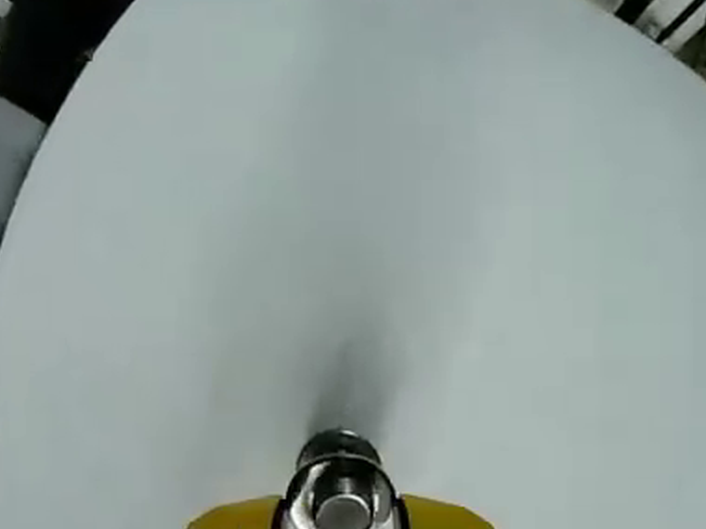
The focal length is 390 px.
> Please determine whether the surface at [190, 485] is closer to the camera than the white table at [450, 218]. True or false?
True.
> Say which is more distant from the camera: the surface at [454, 143] or the threaded stud at [339, 500].
The surface at [454, 143].
> Please estimate how far the threaded stud at [339, 500] lies from the surface at [75, 180].
8.9 inches.
> How far into the scene is the surface at [75, 180], counting from the camera?
7.6 inches.
> Is the surface at [426, 78] or is the surface at [448, 388] the farther one from the camera?
The surface at [426, 78].
> What depth would a depth sensor at the camera report for the surface at [23, 470]?
5.8 inches.
